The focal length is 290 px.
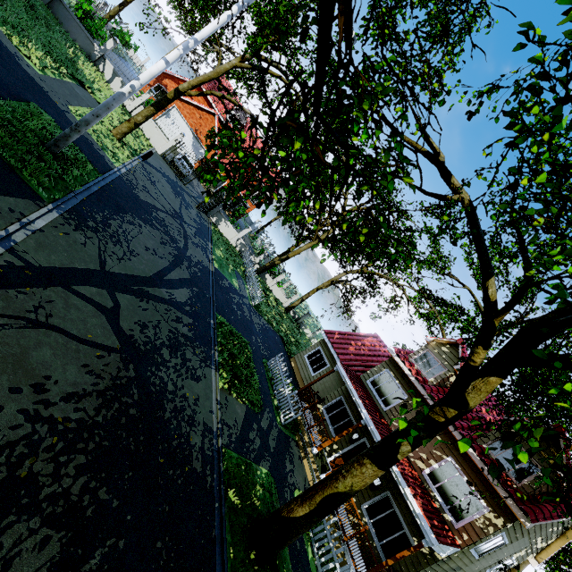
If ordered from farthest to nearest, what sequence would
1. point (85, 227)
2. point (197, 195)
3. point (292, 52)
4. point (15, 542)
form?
point (197, 195) → point (292, 52) → point (85, 227) → point (15, 542)

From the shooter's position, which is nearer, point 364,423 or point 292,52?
point 364,423

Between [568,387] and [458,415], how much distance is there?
4.69m

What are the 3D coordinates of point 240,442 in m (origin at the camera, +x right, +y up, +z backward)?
(-1.46, -5.06, -9.23)

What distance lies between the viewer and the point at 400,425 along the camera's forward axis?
3430 millimetres

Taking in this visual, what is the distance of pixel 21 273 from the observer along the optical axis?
575 cm

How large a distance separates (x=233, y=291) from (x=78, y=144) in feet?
35.3

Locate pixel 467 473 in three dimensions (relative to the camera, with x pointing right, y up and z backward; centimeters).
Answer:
(722, -743, -1135)

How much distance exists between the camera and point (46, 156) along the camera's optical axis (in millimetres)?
8703

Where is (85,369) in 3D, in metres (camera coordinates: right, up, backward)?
(-4.04, -1.68, -5.76)

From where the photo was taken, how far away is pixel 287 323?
28906mm

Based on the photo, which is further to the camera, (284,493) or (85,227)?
(284,493)

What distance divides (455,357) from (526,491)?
5829 millimetres

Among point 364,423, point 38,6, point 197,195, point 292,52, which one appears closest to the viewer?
point 364,423

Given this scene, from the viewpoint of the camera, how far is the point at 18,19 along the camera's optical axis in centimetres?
1223

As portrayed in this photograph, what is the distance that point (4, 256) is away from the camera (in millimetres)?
5637

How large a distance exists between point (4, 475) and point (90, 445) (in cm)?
128

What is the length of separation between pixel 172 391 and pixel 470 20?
15.5 metres

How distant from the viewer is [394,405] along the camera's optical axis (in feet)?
47.9

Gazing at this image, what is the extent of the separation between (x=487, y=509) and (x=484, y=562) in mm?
4117

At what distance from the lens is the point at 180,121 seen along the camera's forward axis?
94.5ft

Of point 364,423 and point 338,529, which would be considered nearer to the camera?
point 338,529

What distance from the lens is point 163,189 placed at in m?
18.2
